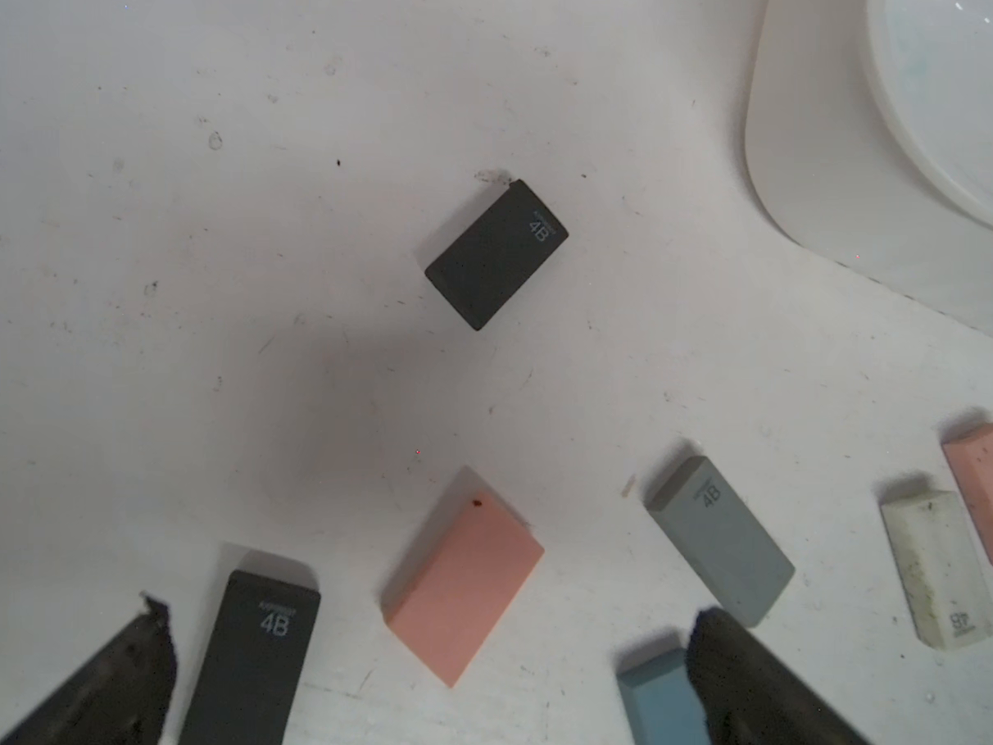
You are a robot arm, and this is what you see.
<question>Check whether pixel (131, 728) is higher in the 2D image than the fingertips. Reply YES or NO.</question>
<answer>NO.</answer>
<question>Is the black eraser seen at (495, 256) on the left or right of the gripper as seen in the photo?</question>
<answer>I'm going with right.</answer>
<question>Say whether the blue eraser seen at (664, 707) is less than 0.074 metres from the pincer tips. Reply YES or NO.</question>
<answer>NO</answer>
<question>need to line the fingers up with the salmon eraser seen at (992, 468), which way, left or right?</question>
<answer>That's right.</answer>
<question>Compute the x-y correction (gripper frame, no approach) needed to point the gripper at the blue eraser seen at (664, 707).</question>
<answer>Move the gripper 0.070 metres right and 0.078 metres down.</answer>
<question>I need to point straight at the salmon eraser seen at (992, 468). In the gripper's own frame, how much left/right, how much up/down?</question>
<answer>You'd move 0.205 metres right and 0.046 metres down.</answer>
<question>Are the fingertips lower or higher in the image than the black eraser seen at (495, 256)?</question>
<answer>The fingertips are lower in the image.</answer>
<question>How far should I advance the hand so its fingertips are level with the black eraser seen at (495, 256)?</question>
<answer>Around 0.105 metres forward.</answer>
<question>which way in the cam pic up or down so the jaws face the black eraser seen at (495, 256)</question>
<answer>Direction: up.</answer>
